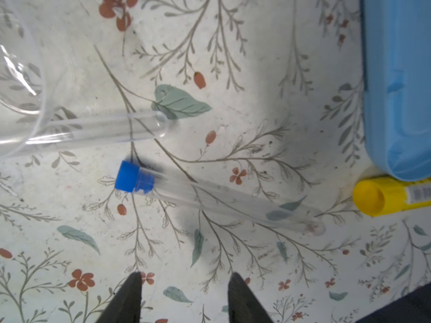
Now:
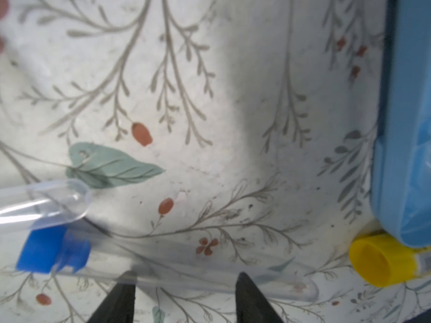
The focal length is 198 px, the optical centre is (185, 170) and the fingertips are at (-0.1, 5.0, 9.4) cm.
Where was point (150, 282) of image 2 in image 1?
[195, 204]
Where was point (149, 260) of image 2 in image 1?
[196, 183]
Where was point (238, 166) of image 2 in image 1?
[261, 107]
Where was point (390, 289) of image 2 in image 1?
[397, 244]
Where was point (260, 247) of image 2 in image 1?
[278, 181]
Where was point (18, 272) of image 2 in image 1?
[110, 183]
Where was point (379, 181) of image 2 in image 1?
[368, 125]
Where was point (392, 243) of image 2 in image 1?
[386, 180]
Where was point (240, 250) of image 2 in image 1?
[263, 182]
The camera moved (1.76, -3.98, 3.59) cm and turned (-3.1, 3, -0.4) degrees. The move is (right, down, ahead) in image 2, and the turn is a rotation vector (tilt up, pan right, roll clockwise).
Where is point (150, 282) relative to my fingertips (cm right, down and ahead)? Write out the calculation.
Match in image 1: (195, 204)
Lens distortion: small
With the camera's turn undone = (195, 204) rotated by (3.1, -3, 0.4) degrees = (184, 193)
Disparity in y = 193 - 282 = -89 px
Pixels from centre = 193 - 170 = 23 px
Depth = (focal length * move down - pixels from centre * move ahead) / disparity = (198 * (-3.98) - 23 * 3.59) / (-89) = (-788.04 - 82.57) / (-89) = -870.61 / (-89) = 9.8 cm
Right of the camera ~ -1.7 cm
Down from the camera ~ 5.2 cm
From the fingertips = (right, down, depth) - fingertips = (-1.7, 5.2, 9.8) - (-0.1, 5.0, 9.4) = (-1.6, 0.2, 0.4) cm
Between the fingers? yes
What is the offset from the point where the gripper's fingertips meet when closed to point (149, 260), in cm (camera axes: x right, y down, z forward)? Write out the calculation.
Match in image 1: (196, 183)
Lens distortion: small
With the camera's turn undone = (196, 183) rotated by (3.1, -3, 0.4) degrees = (186, 172)
Disparity in y = 172 - 260 = -88 px
Pixels from centre = 172 - 170 = 2 px
Depth = (focal length * move down - pixels from centre * move ahead) / disparity = (198 * (-3.98) - 2 * 3.59) / (-88) = (-788.04 - 7.18) / (-88) = -795.22 / (-88) = 9.0 cm
Right of the camera ~ -1.6 cm
Down from the camera ~ 3.8 cm
From the fingertips = (right, down, depth) - fingertips = (-1.6, 3.8, 9.0) - (-0.1, 5.0, 9.4) = (-1.5, -1.2, -0.4) cm
Between the fingers? maybe
